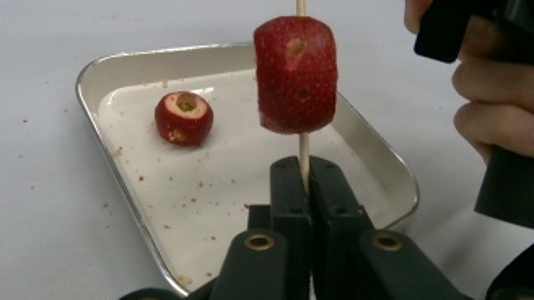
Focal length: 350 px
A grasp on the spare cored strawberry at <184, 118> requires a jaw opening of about 3 centimetres.
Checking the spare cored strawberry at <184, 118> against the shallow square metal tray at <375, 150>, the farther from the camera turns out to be the shallow square metal tray.
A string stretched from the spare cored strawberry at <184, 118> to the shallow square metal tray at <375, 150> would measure 12 centimetres.
